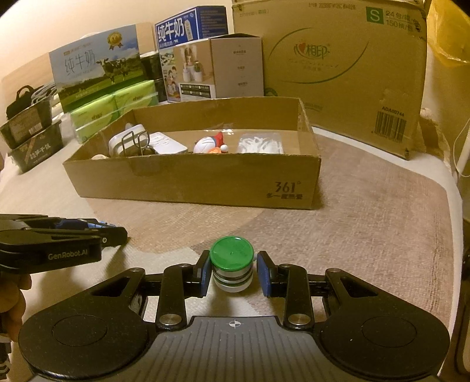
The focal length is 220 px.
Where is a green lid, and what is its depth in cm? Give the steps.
Location: (232, 254)
Opposite edges: (210, 253), (253, 253)
Span in the image = 253 − 210 = 43 px
True span ≈ 2.7 cm
Depth = focal length × true span / span in the image = 220 × 2.7 / 43 = 13.8 cm
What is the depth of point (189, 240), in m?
0.212
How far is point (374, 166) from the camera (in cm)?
28.7
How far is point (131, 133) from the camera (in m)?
0.304
